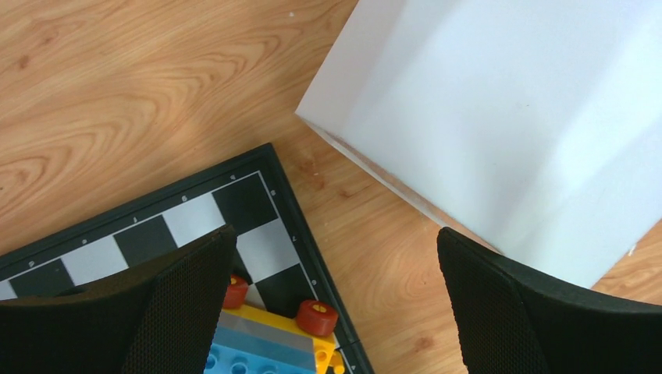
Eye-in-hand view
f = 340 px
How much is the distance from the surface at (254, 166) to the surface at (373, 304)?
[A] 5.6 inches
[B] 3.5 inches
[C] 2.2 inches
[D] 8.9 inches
A
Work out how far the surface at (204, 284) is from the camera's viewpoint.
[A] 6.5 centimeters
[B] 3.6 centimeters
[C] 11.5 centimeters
C
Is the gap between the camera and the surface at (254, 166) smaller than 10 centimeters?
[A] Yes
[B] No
B
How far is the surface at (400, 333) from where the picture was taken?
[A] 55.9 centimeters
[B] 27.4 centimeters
B
